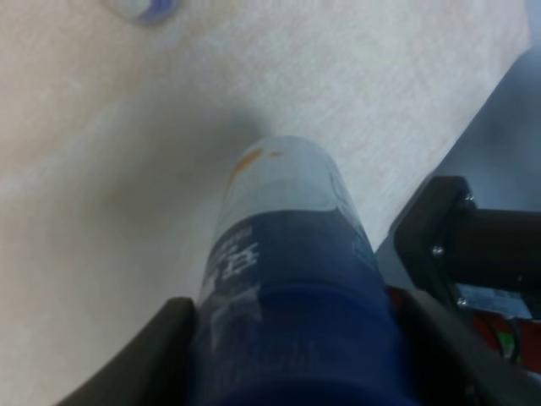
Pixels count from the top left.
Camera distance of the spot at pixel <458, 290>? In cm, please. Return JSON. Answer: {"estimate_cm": 44.5}
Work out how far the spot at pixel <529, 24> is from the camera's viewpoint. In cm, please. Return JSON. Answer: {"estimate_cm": 58.4}
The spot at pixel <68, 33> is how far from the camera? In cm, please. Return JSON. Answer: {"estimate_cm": 27.9}
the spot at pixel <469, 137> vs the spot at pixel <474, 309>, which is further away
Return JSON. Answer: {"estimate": "spot at pixel <469, 137>"}
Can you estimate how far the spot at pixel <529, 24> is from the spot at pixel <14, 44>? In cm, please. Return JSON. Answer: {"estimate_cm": 54.3}
